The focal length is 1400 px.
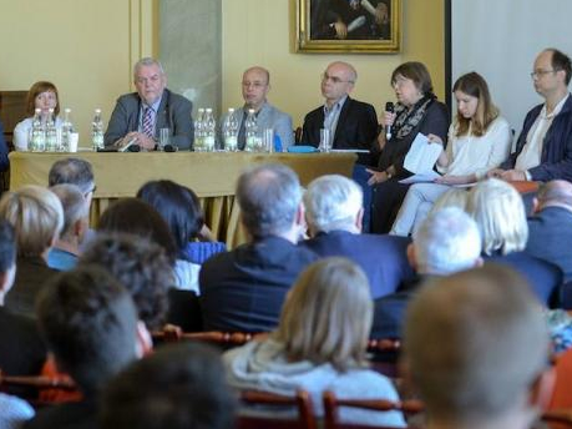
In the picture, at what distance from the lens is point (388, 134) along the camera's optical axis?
8980mm

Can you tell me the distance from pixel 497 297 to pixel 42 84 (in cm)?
811

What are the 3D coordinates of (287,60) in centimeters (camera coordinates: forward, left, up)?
(1038, -1, 115)

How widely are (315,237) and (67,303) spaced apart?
2.41 m

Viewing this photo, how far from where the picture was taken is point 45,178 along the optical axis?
322 inches

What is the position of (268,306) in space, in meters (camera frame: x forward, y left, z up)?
(4.35, 0.05, -0.28)

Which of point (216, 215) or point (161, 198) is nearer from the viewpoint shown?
point (161, 198)

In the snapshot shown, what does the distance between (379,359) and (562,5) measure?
600cm

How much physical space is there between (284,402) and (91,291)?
0.49 meters

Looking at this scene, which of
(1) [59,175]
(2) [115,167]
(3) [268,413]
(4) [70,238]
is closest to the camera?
(3) [268,413]

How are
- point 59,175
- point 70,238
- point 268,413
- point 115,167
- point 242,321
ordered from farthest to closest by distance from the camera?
point 115,167, point 59,175, point 70,238, point 242,321, point 268,413

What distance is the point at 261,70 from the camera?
9501 millimetres

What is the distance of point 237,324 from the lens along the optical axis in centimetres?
436

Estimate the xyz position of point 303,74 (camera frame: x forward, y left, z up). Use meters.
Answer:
(10.37, -0.13, 1.04)

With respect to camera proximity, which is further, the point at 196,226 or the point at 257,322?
the point at 196,226

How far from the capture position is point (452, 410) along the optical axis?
5.90 feet

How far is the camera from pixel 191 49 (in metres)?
10.3

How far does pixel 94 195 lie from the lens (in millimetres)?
8102

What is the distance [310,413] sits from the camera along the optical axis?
2.84m

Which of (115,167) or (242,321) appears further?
(115,167)

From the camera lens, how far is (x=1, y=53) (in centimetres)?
1090

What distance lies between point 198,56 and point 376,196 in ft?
7.27

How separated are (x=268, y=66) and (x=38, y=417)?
787 centimetres
